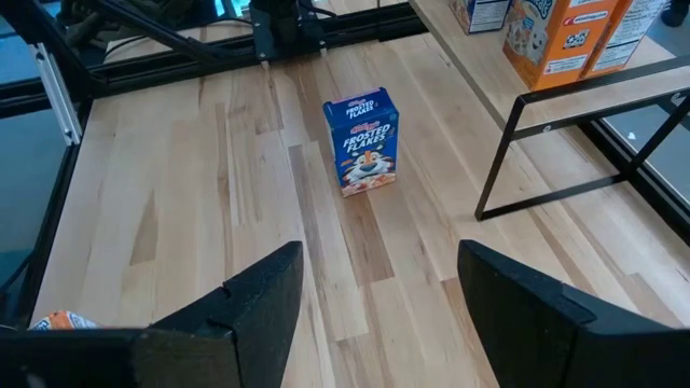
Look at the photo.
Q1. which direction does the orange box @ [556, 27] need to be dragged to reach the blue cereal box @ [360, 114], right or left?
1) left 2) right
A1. 1)

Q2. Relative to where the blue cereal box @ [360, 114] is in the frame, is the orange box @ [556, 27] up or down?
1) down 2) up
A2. 2)

